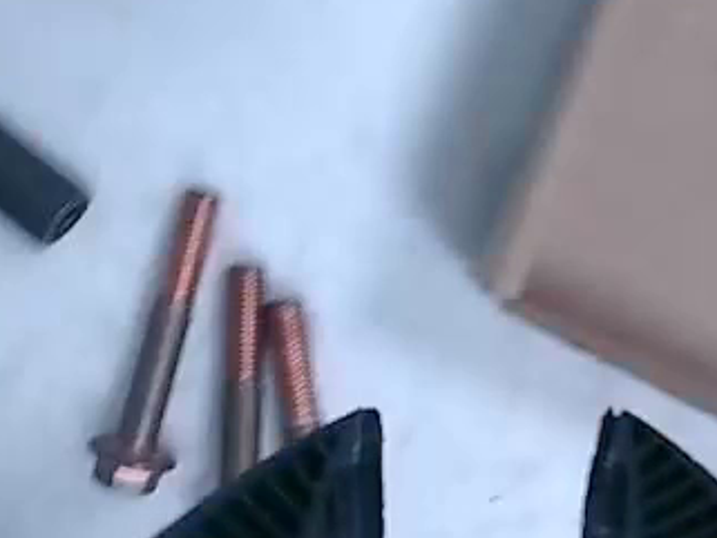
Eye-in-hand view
Find a cardboard box. Give the pixel, then the depth in millimeters. (684, 177), 254 mm
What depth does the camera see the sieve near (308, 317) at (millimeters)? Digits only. Not in this picture
Point (541, 150) from the bolts near (240, 364), distance (millimeters)? Digits only. 93
